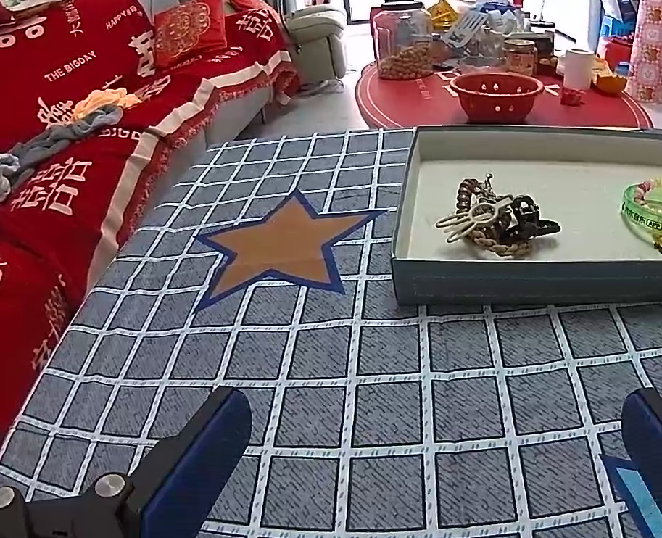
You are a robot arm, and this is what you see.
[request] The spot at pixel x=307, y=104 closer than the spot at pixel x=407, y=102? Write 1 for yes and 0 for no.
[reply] 0
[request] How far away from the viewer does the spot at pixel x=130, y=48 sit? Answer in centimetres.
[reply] It's 178.5 centimeters away.
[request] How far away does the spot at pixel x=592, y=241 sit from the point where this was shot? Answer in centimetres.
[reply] Roughly 28.2 centimeters from the viewpoint.
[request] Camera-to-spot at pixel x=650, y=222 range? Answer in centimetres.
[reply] The spot at pixel x=650, y=222 sits about 26.1 centimeters away.
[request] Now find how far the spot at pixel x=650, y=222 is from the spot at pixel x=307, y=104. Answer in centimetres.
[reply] 244.6 centimeters or so.
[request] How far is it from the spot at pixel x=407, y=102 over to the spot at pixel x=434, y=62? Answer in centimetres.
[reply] Just about 35.6 centimeters.
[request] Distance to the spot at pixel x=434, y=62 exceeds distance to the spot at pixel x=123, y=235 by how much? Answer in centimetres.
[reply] 19.0 centimeters farther.
